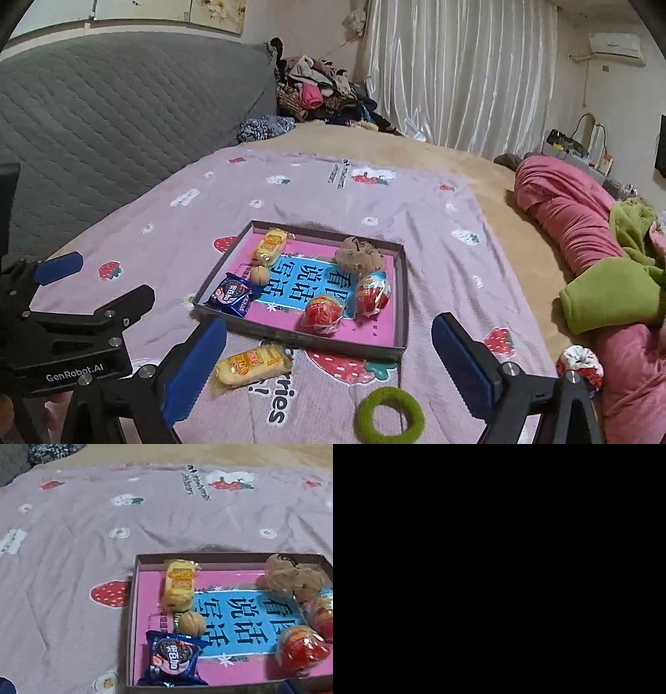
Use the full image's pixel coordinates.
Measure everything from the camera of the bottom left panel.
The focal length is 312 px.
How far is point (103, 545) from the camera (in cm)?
52.5
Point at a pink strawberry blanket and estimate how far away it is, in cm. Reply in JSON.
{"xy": [53, 557], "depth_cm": 50.3}
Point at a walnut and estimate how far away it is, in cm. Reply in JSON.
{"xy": [192, 623], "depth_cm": 35.6}
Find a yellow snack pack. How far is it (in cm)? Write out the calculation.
Location: (179, 583)
Opposite edges: (164, 584), (195, 588)
Size in the image = sqrt((195 - 164)^2 + (588 - 584)^2) = 31 px
Real size ≈ 4.1 cm
Depth = focal length * real size / size in the image = 312 * 4.1 / 31 = 41.3 cm
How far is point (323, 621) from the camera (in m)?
0.331
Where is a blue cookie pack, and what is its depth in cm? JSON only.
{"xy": [171, 658], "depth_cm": 31.8}
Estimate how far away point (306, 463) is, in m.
0.991
